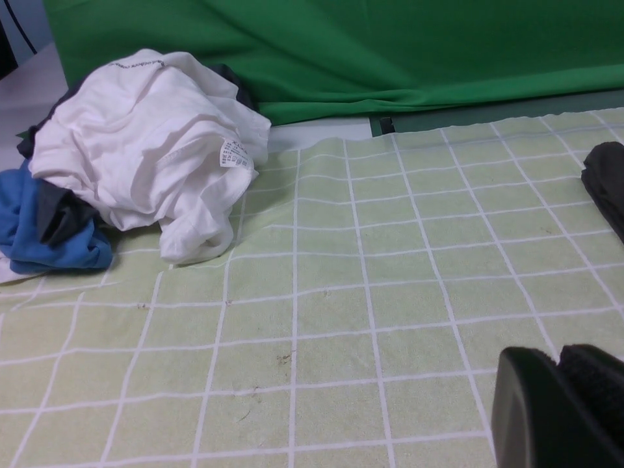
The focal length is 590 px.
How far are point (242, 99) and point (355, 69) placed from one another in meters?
0.124

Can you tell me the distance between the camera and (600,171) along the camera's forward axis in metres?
0.437

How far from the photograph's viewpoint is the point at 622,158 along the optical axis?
434mm

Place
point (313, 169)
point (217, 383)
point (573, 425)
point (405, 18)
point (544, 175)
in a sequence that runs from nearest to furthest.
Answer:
point (573, 425) → point (217, 383) → point (544, 175) → point (313, 169) → point (405, 18)

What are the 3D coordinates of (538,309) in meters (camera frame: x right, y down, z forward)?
(0.134, 0.045, 0.347)

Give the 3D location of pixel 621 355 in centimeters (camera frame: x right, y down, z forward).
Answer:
(16.3, 6.4, 30.8)

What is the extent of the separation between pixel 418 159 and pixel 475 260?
16.0cm

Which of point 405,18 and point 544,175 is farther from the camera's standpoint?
point 405,18

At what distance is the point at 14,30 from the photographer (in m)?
0.997

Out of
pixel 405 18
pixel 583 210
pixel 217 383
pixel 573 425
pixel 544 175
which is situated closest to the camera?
pixel 573 425

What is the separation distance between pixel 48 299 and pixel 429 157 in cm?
33.2

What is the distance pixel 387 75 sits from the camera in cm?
62.2

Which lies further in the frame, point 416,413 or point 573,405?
point 416,413

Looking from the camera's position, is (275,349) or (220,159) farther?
(220,159)

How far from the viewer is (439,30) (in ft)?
1.960

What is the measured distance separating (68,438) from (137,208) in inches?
7.44

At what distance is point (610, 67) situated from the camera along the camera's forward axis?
0.610 metres

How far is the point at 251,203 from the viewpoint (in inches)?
19.64

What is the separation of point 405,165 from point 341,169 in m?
0.057

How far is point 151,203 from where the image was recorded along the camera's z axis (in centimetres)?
44.8

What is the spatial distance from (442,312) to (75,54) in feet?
1.625

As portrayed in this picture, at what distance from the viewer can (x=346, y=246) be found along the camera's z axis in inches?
16.75

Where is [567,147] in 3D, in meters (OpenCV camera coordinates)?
(0.223, -0.075, 0.512)
